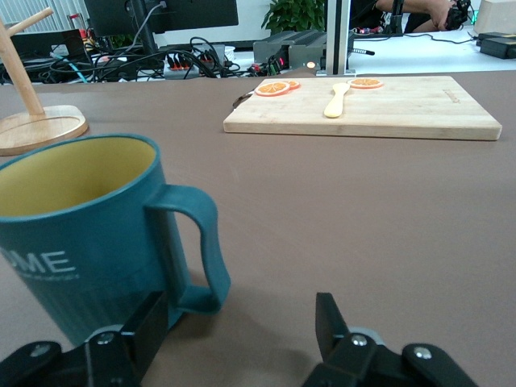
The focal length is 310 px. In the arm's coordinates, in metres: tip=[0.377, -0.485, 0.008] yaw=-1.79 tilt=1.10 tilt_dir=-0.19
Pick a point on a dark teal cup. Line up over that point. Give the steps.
Dark teal cup: pixel (90, 238)
Spot straight below the gripper: (244, 334)
Error right in the picture ≈ -0.052 m
Error up in the picture ≈ -0.010 m (measured in the arm's xy plane; from this camera angle, the point appears above the landing spot)
Picture right, in the arm's axes = (cos(yaw), sin(yaw)) = (cos(-1.79), sin(-1.79)) = (-0.217, -0.976)
Picture up, in the arm's axes = (-sin(yaw), cos(yaw)) = (0.976, -0.217)
Move = error right * picture right + error up * picture up = -0.052 * (-0.217, -0.976) + (-0.010) * (0.976, -0.217) = (0.002, 0.053) m
New position = tip + move = (0.377, -0.485) + (0.002, 0.053) = (0.379, -0.432) m
Distance to move = sqrt(0.002^2 + 0.053^2) = 0.053 m
Already lined up (within 0.02 m)? 0.053 >= 0.02, so no
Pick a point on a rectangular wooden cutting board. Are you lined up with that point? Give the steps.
Rectangular wooden cutting board: pixel (413, 106)
Spot straight below the gripper: (244, 334)
Error right in the picture ≈ 0.218 m
Error up in the picture ≈ 0.307 m
Picture right, in the arm's axes = (cos(yaw), sin(yaw)) = (cos(-1.79), sin(-1.79)) = (-0.217, -0.976)
Picture up, in the arm's axes = (-sin(yaw), cos(yaw)) = (0.976, -0.217)
Move = error right * picture right + error up * picture up = 0.218 * (-0.217, -0.976) + 0.307 * (0.976, -0.217) = (0.252, -0.279) m
New position = tip + move = (0.377, -0.485) + (0.252, -0.279) = (0.629, -0.764) m
Distance to move = sqrt(0.252^2 + (-0.279)^2) = 0.376 m
Lined up (within 0.02 m)? 0.376 >= 0.02, so no
